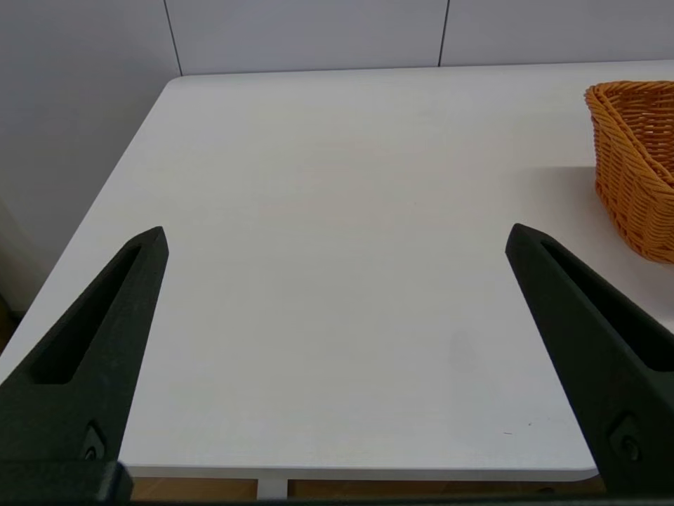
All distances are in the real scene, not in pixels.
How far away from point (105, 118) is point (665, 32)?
89.5 cm

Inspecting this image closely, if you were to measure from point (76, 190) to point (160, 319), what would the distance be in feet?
2.121

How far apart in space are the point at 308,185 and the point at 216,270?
147mm

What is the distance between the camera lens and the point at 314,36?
0.679 metres

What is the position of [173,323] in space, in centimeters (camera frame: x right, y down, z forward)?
(-12.7, 5.5, 34.3)

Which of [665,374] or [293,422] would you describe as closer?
[665,374]

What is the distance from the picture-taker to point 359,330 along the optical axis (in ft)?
1.118

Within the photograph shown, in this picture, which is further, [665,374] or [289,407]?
[289,407]

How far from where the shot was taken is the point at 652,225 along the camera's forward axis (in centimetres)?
36.9

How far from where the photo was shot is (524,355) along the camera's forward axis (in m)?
0.327

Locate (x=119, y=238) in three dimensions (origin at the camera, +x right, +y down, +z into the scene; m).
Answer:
(-0.206, -0.014, 0.416)

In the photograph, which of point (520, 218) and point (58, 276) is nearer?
point (58, 276)

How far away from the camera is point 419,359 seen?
0.323 metres

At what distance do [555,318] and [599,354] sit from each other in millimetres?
17

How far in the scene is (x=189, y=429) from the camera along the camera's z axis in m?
0.281

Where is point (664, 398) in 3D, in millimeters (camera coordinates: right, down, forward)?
(50, 22, 71)

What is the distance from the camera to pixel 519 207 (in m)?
0.454

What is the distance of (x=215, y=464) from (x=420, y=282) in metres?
0.208

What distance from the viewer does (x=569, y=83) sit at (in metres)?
0.676

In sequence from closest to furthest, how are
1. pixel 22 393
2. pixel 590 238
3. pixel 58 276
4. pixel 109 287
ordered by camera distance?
pixel 22 393 → pixel 109 287 → pixel 58 276 → pixel 590 238

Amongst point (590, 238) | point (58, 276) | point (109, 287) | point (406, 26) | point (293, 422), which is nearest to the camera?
point (109, 287)

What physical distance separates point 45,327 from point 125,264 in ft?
0.991

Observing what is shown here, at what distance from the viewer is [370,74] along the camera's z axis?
69.9 centimetres
